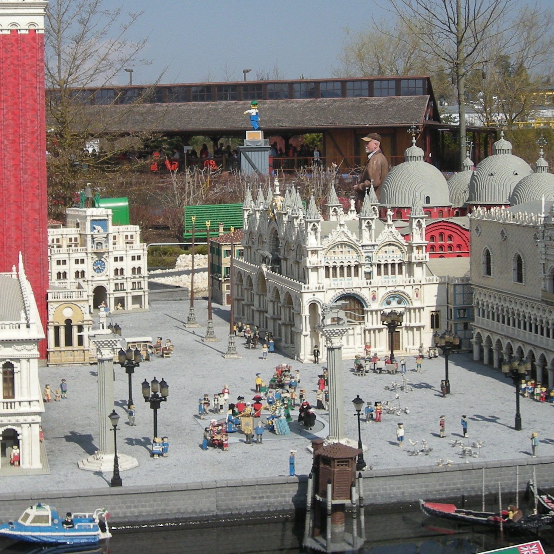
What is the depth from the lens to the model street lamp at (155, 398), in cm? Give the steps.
Edge pixels: (153, 377), (153, 457)
Actual span across the line of sight ≈ 34.5 cm
Apparent span = 457 - 377 = 80 px
Focal length ≈ 1220 px
Depth = focal length × actual span / apparent span = 1220 × 34.5 / 80 = 526.1 cm
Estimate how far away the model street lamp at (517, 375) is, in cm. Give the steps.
Edge pixels: (524, 358), (515, 429)
Actual span across the line of sight ≈ 32.6 cm
Apparent span = √((524 - 515)² + (429 - 358)²) = 72 px
Depth = focal length × actual span / apparent span = 1220 × 32.6 / 72 = 552.4 cm
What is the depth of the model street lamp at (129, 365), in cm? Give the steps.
Edge pixels: (119, 349), (132, 408)
Actual span across the line of sight ≈ 32.7 cm
Apparent span = √((132 - 119)² + (408 - 349)²) = 60 px
Depth = focal length × actual span / apparent span = 1220 × 32.7 / 60 = 664.9 cm
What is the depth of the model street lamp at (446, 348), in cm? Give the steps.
Edge pixels: (439, 331), (449, 394)
Actual span across the line of sight ≈ 36.1 cm
Apparent span = √((449 - 439)² + (394 - 331)²) = 64 px
Depth = focal length × actual span / apparent span = 1220 × 36.1 / 64 = 688.2 cm
